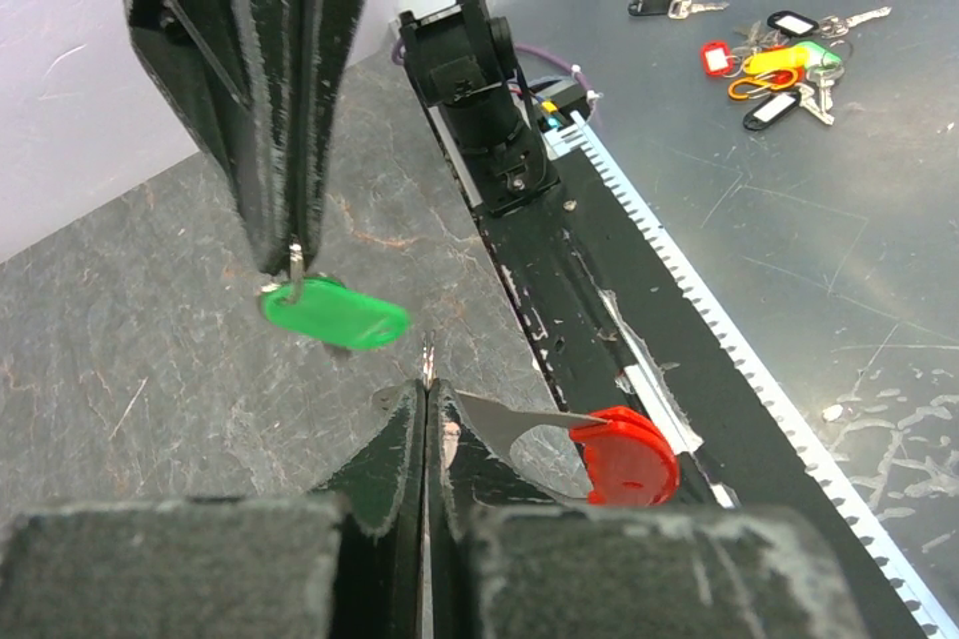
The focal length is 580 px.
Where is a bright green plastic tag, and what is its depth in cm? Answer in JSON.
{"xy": [337, 316], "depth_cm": 15.8}
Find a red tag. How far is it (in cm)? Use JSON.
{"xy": [718, 60], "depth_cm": 50.9}
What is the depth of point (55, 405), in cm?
61.9
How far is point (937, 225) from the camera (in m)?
0.372
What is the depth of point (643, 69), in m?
0.545
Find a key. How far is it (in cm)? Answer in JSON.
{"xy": [835, 27], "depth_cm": 48.4}
